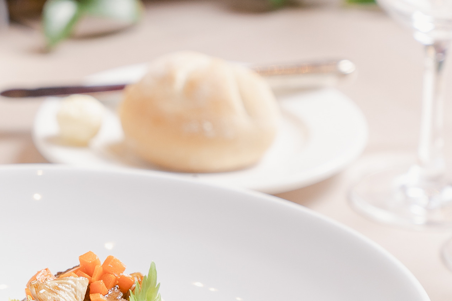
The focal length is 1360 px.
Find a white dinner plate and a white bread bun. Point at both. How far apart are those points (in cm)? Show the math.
White dinner plate: pixel (280, 168), depth ~ 65.0 cm
White bread bun: pixel (199, 115), depth ~ 64.1 cm
Gap in the image plane ~ 4.7 cm
Depth gap = 65.0 - 64.1 = 0.9 cm
Straight-line distance = sqrt(gap in the image plane**2 + depth gap**2) = sqrt(4.7**2 + 0.9**2) = 4.8 cm
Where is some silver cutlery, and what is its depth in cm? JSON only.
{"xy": [268, 70], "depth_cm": 72.5}
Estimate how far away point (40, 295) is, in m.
0.452
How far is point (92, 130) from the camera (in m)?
0.669
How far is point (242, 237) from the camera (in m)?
0.527
